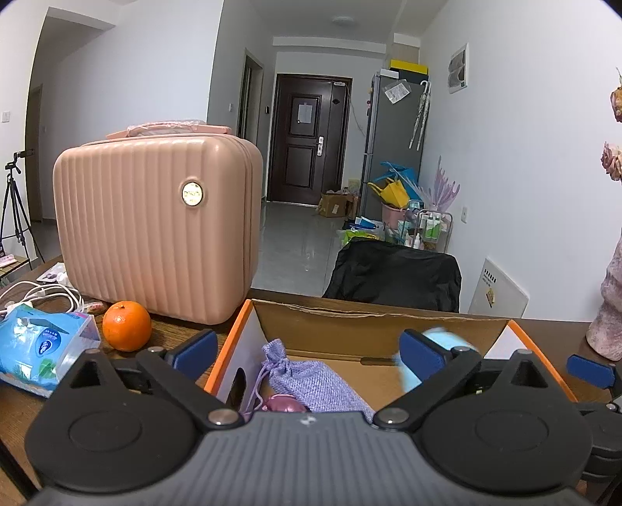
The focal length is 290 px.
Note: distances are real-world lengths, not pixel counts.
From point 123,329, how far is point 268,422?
0.291m

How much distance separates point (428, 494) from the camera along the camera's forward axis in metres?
0.035

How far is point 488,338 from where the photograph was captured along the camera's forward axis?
310 mm

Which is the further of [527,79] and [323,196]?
[323,196]

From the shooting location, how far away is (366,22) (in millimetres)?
2626

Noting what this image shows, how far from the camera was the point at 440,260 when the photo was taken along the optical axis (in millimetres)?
1009

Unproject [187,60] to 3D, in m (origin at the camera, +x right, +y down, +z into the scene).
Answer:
(-1.090, -1.788, 1.977)

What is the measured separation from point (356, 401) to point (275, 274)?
2.170 meters

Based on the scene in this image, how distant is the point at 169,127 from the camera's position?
0.327 meters

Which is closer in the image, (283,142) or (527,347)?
(527,347)

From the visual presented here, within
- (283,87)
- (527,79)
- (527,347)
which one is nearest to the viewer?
(527,347)

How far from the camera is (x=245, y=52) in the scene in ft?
8.566

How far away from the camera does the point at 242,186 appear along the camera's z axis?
0.307 metres

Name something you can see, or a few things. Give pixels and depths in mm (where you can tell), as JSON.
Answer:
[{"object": "pink ribbed suitcase", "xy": [156, 226], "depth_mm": 294}, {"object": "pink satin scrunchie", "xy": [282, 405]}, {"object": "black-draped chair", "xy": [393, 276], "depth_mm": 1079}, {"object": "lilac drawstring pouch", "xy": [311, 378], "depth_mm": 222}, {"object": "open cardboard box", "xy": [350, 323], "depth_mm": 309}, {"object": "blue tissue pack", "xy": [39, 350]}]

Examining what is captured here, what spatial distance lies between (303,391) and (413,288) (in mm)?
944

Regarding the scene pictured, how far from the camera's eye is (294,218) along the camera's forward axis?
387.2 centimetres

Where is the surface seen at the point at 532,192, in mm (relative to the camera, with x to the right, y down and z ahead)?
(895, -272, 890)

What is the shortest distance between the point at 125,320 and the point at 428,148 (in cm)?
266.2
